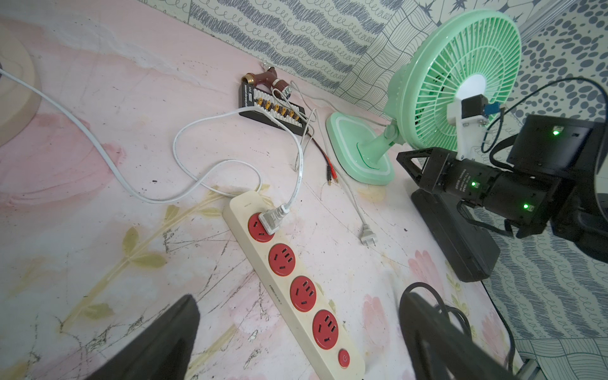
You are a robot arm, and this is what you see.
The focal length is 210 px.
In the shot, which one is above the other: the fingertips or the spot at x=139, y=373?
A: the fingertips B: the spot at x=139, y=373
A: the fingertips
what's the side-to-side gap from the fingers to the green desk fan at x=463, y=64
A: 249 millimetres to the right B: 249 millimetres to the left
A: 249 millimetres to the right
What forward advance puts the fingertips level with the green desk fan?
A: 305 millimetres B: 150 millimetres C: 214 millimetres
A: 305 millimetres
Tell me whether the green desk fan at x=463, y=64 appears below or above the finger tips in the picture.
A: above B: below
A: above
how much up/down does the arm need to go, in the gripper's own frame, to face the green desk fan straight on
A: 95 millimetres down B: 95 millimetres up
B: 95 millimetres up
